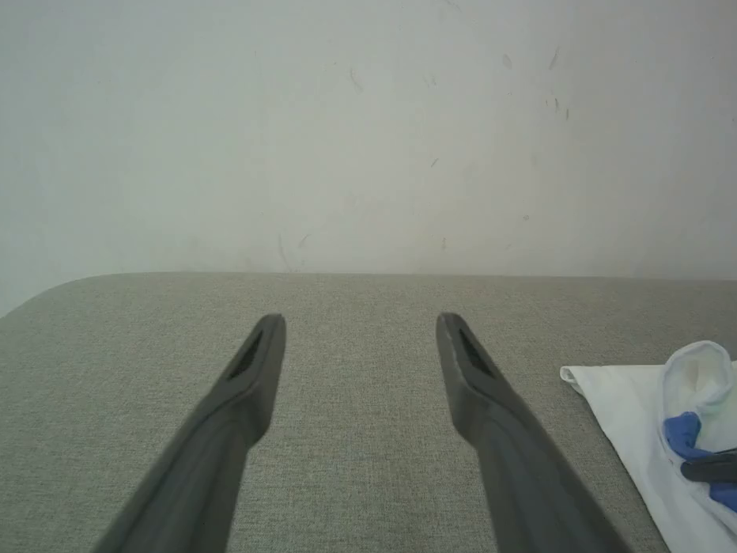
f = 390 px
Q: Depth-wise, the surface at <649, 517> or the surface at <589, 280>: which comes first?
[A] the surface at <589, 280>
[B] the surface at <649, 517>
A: [B]
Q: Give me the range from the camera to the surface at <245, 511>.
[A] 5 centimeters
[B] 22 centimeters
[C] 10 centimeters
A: [B]
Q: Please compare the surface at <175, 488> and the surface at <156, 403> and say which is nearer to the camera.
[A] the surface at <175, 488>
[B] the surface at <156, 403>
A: [A]
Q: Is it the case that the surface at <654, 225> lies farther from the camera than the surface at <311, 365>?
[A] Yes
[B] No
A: [A]
